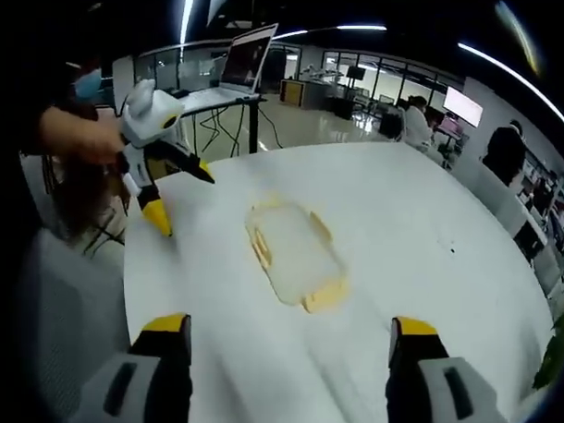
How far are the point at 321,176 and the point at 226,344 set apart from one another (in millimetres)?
395

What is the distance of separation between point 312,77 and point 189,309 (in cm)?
507.5

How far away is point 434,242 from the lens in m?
0.317

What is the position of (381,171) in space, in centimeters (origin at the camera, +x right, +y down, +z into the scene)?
(29.5, -12.4, 52.1)

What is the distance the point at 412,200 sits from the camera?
423 mm

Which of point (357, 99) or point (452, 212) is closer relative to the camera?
point (452, 212)

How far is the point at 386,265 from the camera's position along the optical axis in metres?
0.273

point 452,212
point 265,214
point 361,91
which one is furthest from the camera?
point 361,91

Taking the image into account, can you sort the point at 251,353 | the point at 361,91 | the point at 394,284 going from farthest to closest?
the point at 361,91 → the point at 394,284 → the point at 251,353

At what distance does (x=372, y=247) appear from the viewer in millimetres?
301

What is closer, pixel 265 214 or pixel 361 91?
pixel 265 214

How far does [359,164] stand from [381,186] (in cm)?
11.0

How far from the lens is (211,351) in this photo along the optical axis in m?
0.168

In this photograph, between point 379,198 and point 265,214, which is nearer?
point 265,214

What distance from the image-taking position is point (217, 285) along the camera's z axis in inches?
9.21

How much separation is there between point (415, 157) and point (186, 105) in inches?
35.96

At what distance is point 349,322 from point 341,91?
472.2 cm

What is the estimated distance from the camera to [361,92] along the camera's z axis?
357.2cm

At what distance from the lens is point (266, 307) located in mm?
218

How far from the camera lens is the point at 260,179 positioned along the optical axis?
0.425m

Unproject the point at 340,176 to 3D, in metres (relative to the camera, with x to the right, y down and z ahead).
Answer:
(0.145, -0.088, 0.465)

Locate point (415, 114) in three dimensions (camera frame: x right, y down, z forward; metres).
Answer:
(1.466, -1.115, 1.601)

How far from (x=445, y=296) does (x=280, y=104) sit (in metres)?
4.756
